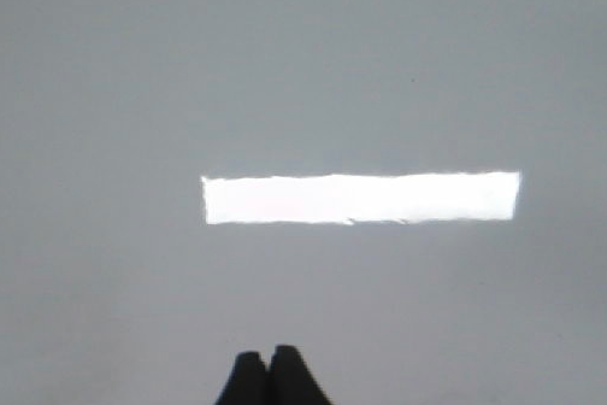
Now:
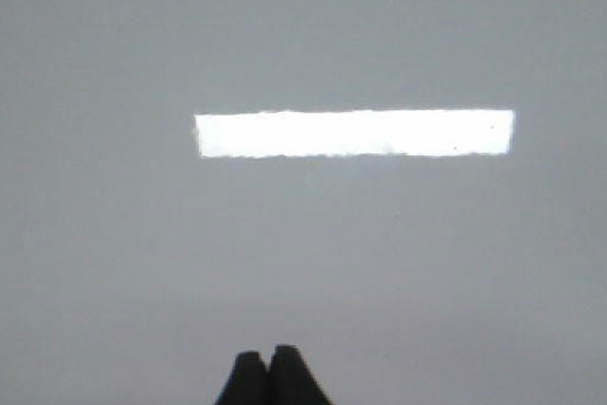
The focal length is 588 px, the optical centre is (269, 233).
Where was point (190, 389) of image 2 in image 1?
[184, 256]
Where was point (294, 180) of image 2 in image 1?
[305, 45]
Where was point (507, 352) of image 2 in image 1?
[558, 212]
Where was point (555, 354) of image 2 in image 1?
out of view
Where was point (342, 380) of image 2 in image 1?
[363, 244]
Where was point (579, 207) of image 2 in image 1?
out of view
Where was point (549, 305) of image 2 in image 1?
[603, 162]
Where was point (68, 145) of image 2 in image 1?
[61, 17]
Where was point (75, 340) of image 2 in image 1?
[53, 206]
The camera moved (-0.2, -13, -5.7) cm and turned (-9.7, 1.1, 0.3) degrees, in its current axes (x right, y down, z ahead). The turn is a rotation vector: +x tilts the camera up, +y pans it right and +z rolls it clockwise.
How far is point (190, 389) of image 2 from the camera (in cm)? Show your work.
Same point in image 1: (184, 256)
Lens distortion: small
With the camera's turn undone = (184, 256) rotated by (9.7, -1.1, -0.3) degrees = (172, 156)
Shift in y = 156 - 389 = -233 px
Pixels from centre = 156 - 233 = -77 px
Depth = (focal length · move down - pixels from centre · move ahead) / shift = (588 · (-13) - (-77) · (-5.7)) / (-233) = (-7644 - 438.9) / (-233) = -8082.9 / (-233) = 34.7 cm
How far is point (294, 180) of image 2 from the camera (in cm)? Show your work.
Same point in image 1: (305, 45)
Lens distortion: small
With the camera's turn undone = (305, 45) rotated by (9.7, -1.1, -0.3) degrees = (295, -72)
Shift in y = -72 - 180 = -252 px
Pixels from centre = -72 - 233 = -305 px
Depth = (focal length · move down - pixels from centre · move ahead) / shift = (588 · (-13) - (-305) · (-5.7)) / (-252) = (-7644 - 1738.5) / (-252) = -9382.5 / (-252) = 37.2 cm
